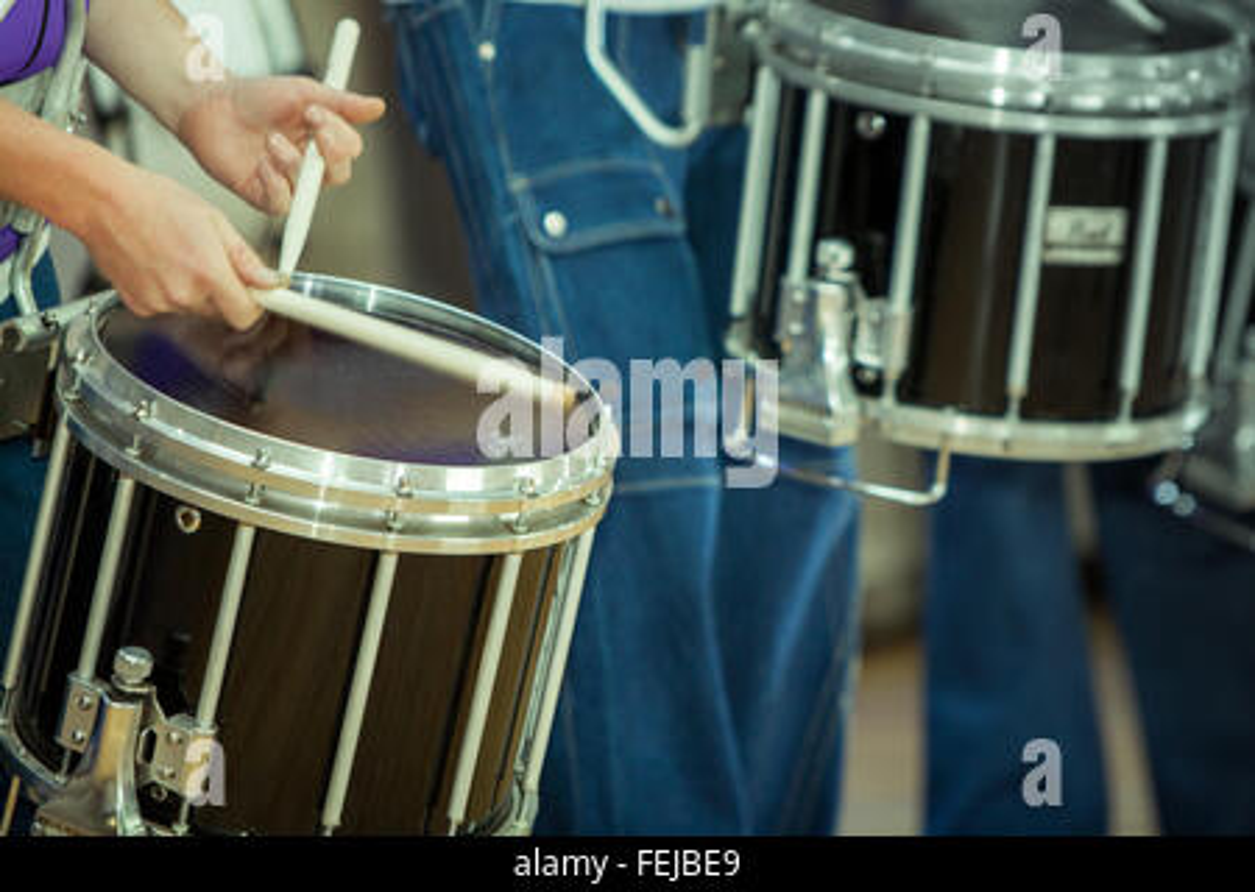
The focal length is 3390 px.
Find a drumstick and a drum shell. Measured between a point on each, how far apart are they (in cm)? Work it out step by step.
Drumstick: at (414, 347), depth ≈ 235.1 cm
Drum shell: at (297, 659), depth ≈ 222.3 cm
Gap in the image plane ≈ 22.0 cm
Depth gap = 235.1 - 222.3 = 12.8 cm
Total distance = √(gap in the image plane² + depth gap²) = √(22.0² + 12.8²) = 25.5 cm
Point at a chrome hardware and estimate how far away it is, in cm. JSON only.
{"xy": [821, 349], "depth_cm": 277.1}
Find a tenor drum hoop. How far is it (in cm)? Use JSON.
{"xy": [330, 475], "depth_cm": 219.5}
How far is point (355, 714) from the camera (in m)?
2.233
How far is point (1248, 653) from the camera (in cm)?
365.3
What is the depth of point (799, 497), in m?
3.011
